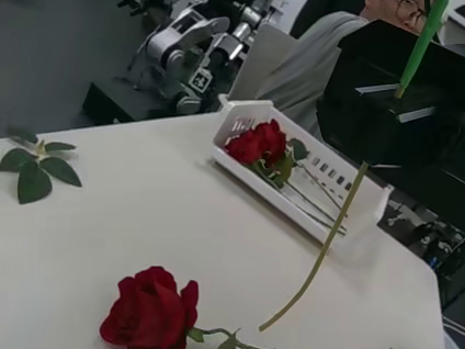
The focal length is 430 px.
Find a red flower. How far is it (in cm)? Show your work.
Position in the image: (271, 144)
Edge pixels: (238, 160), (283, 134)
Span in the image = sqrt((283 - 238)^2 + (160 - 134)^2) = 52 px
Real span ≈ 10.9 cm
Depth = focal length * real span / span in the image = 430 * 10.9 / 52 = 90.1 cm
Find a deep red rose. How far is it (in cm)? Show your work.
Position in the image: (148, 315)
Edge pixels: (117, 300), (188, 331)
Span in the image = sqrt((188 - 117)^2 + (331 - 300)^2) = 77 px
Real span ≈ 7.1 cm
Depth = focal length * real span / span in the image = 430 * 7.1 / 77 = 39.6 cm
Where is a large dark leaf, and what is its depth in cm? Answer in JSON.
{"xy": [32, 183], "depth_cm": 50.6}
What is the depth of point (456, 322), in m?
3.076
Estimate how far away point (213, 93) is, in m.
2.158
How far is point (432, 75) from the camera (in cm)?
18.7
